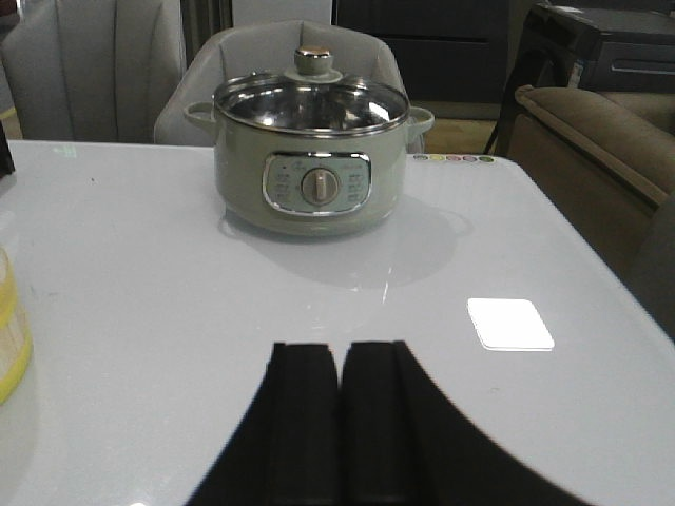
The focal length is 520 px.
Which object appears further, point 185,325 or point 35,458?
point 185,325

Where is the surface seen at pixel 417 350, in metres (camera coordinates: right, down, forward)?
(0.076, 0.101, 0.479)

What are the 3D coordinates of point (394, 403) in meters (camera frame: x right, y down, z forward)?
(0.011, 0.031, 0.098)

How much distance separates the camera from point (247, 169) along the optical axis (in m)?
0.582

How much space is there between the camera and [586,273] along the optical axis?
0.607 m

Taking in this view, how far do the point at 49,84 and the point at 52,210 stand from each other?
3.016 ft

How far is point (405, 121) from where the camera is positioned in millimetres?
616

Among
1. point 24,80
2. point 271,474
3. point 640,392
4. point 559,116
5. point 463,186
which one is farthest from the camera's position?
point 559,116

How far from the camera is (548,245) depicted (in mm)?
659

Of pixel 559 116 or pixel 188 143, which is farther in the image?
pixel 559 116

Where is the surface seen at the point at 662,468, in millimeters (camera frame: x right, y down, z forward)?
(246, 170, 390)

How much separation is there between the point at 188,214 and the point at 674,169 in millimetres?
992

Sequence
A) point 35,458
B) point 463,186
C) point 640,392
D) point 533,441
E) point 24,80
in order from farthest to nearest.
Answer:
point 24,80 → point 463,186 → point 640,392 → point 533,441 → point 35,458

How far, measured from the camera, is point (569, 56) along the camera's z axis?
1.775 m

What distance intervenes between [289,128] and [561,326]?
0.344m

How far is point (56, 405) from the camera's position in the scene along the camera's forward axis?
40.7 centimetres

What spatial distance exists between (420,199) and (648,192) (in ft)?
2.120

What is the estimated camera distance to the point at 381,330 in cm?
49.9

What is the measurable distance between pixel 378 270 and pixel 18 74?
1.240 m

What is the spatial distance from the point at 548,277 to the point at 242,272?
1.139ft

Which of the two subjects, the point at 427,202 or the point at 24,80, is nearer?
the point at 427,202

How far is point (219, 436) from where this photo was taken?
389 mm

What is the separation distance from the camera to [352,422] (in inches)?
3.71
